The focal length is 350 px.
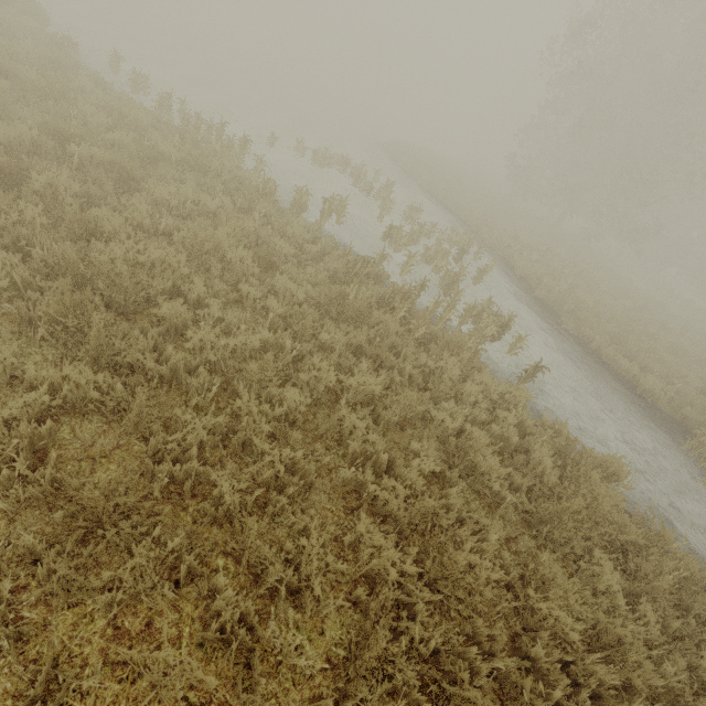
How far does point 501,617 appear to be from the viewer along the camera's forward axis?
367 cm

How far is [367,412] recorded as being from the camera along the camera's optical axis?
471cm

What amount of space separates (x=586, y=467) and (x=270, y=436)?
4.95 meters

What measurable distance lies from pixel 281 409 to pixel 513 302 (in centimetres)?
1034

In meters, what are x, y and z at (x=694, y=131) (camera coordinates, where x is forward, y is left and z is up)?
(20.25, -19.59, 12.69)

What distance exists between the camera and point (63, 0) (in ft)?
63.2

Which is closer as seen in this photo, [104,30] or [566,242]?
[104,30]

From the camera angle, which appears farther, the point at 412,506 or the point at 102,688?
the point at 412,506

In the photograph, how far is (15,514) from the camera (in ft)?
8.91

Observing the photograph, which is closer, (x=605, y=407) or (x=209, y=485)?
(x=209, y=485)

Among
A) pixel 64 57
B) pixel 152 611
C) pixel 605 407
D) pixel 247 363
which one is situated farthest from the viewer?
pixel 64 57

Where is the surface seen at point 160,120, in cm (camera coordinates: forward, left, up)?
(981, 535, 645)

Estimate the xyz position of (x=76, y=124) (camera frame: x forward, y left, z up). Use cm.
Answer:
(716, 561, 465)

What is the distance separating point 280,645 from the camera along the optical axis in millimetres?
2746

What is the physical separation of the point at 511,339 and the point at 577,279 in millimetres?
9621

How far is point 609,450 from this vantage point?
729 cm

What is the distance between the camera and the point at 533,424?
20.3ft

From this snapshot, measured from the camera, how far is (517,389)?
6695 mm

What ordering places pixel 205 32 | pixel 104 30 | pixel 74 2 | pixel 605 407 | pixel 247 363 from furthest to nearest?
pixel 205 32 > pixel 74 2 > pixel 104 30 > pixel 605 407 > pixel 247 363

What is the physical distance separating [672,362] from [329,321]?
1365cm
